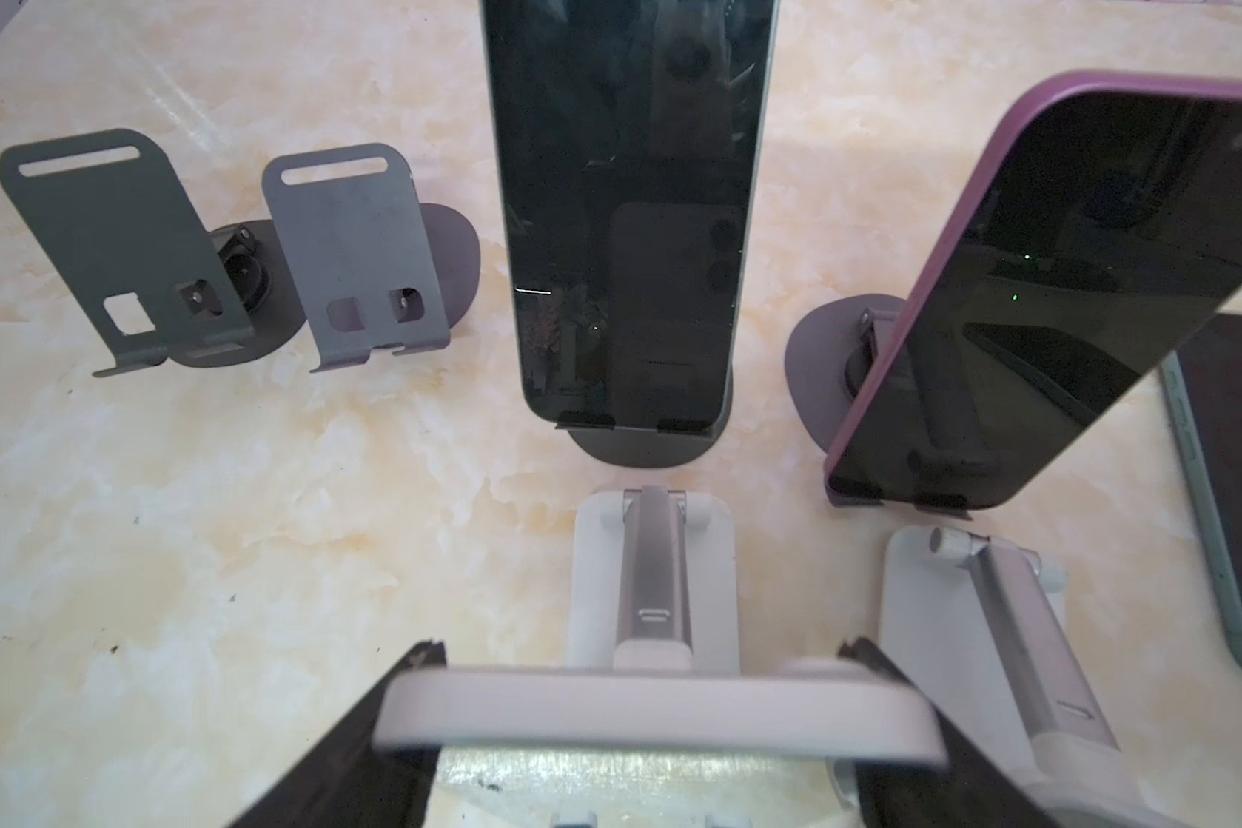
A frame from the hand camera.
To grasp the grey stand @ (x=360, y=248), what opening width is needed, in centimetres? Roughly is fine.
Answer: About 9 centimetres, judging by the image.
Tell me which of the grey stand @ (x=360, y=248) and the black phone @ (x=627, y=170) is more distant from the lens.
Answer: Probably the grey stand.
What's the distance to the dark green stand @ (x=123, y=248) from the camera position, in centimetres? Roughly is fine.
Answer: Maybe 20 centimetres.
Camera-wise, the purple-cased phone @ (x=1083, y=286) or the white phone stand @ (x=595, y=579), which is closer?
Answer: The purple-cased phone is closer.
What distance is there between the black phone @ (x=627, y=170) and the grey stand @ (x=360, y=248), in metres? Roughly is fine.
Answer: I'd say 0.14 metres.
